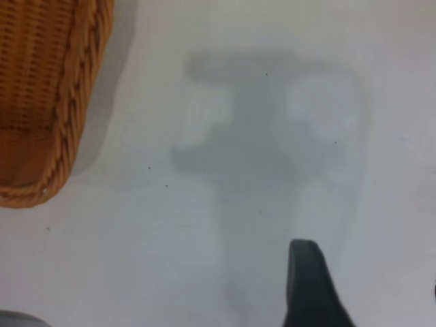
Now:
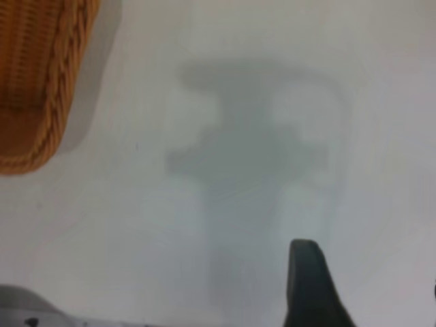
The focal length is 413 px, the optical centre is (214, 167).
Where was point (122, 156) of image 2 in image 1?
[135, 177]
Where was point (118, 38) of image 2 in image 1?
[131, 54]
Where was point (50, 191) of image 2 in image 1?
[60, 214]
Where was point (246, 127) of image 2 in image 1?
[267, 147]
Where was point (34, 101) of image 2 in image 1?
[43, 122]
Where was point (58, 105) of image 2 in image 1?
[69, 133]
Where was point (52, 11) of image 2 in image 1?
[62, 26]
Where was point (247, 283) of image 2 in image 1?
[266, 310]
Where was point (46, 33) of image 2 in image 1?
[56, 50]
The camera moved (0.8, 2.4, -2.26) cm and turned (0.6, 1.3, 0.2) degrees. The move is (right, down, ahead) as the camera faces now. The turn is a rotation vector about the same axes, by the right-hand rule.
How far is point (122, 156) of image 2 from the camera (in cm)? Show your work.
Match in image 1: (135, 177)
Lens distortion: small
Without the rotation = (135, 177) rotated by (-0.6, -1.3, -0.2) degrees = (125, 182)
Parallax in y = 182 − 156 = 26 px
Pixels from centre = 182 − 167 = 15 px
Depth = (focal length × move down − pixels from centre × move ahead) ÷ parallax = (413 × 2.4 − 15 × (-2.26)) ÷ 26 = (991.2 − (-33.9)) ÷ 26 = 1025.1 ÷ 26 = 39.4 cm
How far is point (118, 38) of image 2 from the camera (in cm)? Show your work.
Match in image 1: (131, 54)
Lens distortion: small
Without the rotation = (131, 54) rotated by (-0.6, -1.3, -0.2) degrees = (121, 58)
Parallax in y = 58 − 38 = 20 px
Pixels from centre = 58 − 167 = -109 px
Depth = (focal length × move down − pixels from centre × move ahead) ÷ parallax = (413 × 2.4 − (-109) × (-2.26)) ÷ 20 = (991.2 − 246.34) ÷ 20 = 744.86 ÷ 20 = 37.2 cm
